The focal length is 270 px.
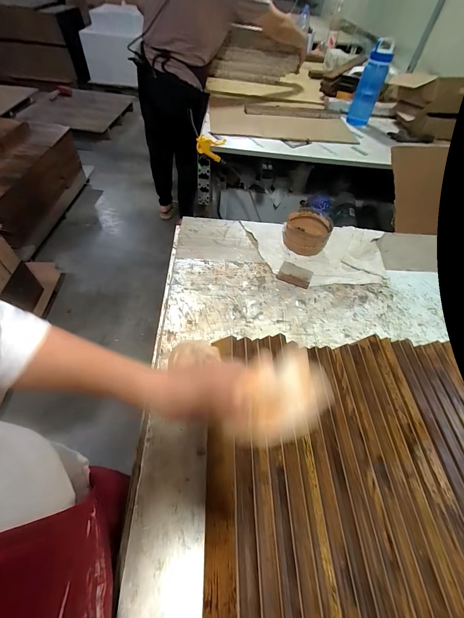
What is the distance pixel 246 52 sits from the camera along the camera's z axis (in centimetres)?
143.5

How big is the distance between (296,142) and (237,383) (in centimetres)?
112.6

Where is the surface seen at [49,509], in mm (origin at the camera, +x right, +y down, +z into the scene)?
(-123, 135, 179)

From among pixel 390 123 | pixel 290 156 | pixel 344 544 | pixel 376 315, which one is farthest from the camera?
pixel 390 123

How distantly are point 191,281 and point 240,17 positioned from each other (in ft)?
4.826

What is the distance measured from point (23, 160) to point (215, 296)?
2.483 m

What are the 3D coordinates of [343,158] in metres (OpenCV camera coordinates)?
(0.450, -0.609, 1.072)

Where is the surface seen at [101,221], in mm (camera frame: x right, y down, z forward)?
(-1121, -753, 2290)

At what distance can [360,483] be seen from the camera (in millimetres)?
329

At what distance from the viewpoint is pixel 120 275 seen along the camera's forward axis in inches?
75.20

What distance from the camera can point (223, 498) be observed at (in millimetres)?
316

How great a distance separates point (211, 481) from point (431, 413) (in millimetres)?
330

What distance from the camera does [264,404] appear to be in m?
0.279

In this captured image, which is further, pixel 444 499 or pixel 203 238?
pixel 203 238

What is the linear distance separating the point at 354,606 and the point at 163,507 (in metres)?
0.223

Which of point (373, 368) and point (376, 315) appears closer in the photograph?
point (373, 368)

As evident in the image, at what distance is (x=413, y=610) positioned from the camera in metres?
0.266

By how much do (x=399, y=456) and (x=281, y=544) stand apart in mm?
190

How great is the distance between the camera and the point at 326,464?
0.337 metres

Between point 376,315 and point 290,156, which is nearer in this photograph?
point 376,315

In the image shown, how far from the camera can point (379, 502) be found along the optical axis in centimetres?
32.0

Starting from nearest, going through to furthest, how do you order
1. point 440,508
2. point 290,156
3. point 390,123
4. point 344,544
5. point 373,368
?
point 344,544
point 440,508
point 373,368
point 290,156
point 390,123

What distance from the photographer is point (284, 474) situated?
32.7 cm
